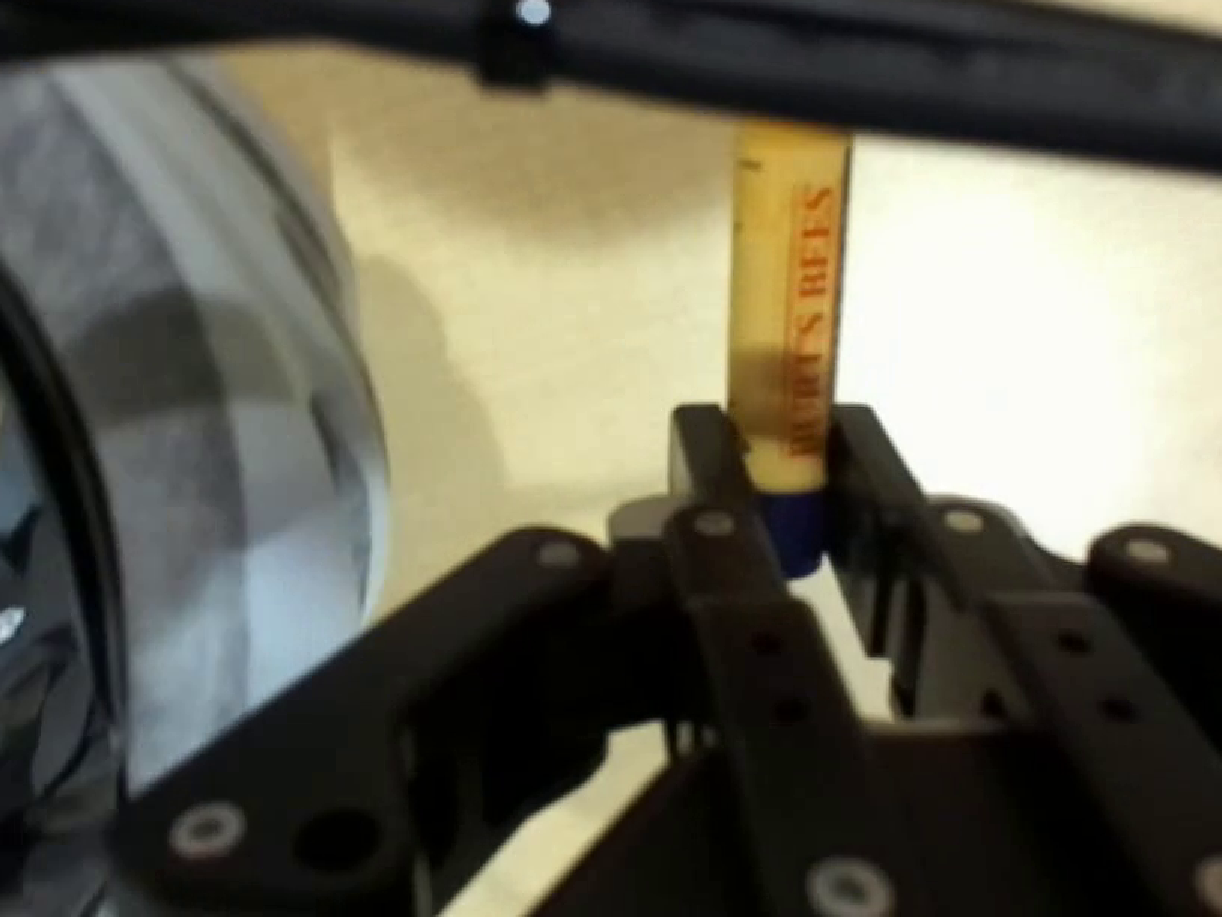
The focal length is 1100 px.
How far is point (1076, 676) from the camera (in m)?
0.095
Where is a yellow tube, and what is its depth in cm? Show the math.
Position in the image: (787, 271)
Edge pixels: (729, 346), (835, 353)
Size in pixels = sqrt((835 - 729)^2 + (353 - 346)^2) = 106 px
Physical size ≈ 1.5 cm
Distance from the camera = focal length * physical size / size in pixels = 1100 * 1.5 / 106 = 15.6 cm
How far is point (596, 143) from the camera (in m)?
0.240
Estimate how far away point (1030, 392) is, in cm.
25.7
